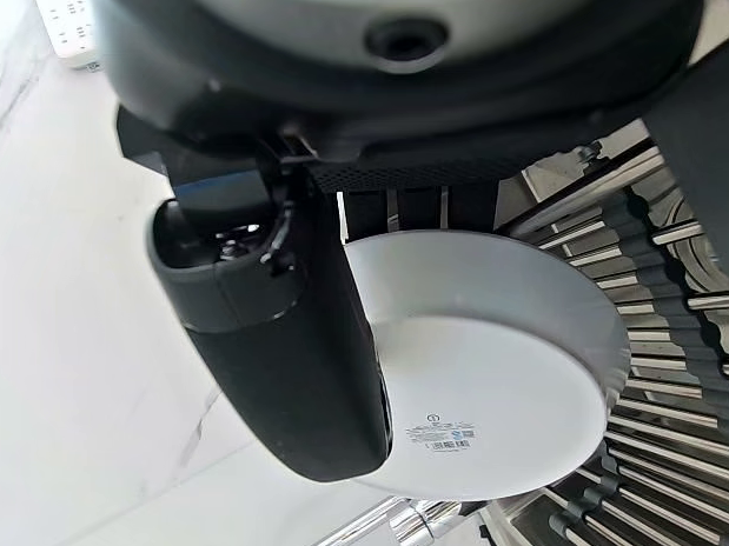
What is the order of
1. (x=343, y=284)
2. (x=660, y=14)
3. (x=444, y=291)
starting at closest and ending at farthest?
(x=660, y=14), (x=343, y=284), (x=444, y=291)

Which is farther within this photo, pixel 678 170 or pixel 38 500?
pixel 38 500

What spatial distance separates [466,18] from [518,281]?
0.318ft

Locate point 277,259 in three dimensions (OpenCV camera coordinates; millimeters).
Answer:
(-14, -2, 57)

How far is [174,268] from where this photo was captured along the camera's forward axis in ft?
0.18

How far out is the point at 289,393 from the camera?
0.07 meters

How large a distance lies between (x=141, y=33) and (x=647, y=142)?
14.0 cm

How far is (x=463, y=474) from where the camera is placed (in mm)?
180

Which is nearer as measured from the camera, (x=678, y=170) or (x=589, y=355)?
(x=678, y=170)

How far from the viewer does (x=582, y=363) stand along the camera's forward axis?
13.0 cm

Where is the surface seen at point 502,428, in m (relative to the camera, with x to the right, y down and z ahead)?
(0.059, 0.067, 0.152)

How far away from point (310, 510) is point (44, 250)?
0.49 meters

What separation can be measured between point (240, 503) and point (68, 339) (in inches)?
12.12

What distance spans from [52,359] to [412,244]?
0.54m

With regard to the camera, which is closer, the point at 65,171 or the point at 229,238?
the point at 229,238

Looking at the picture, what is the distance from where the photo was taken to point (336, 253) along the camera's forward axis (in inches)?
2.77

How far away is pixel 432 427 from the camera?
0.518 feet

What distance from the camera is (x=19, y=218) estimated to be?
18.90 inches

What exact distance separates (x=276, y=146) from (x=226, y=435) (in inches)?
20.16

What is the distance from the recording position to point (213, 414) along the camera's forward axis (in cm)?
47.8

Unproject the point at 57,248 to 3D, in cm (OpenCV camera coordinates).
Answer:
(-40.7, -3.2, 48.0)

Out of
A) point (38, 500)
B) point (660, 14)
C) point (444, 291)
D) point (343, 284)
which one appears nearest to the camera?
point (660, 14)

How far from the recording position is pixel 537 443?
155mm
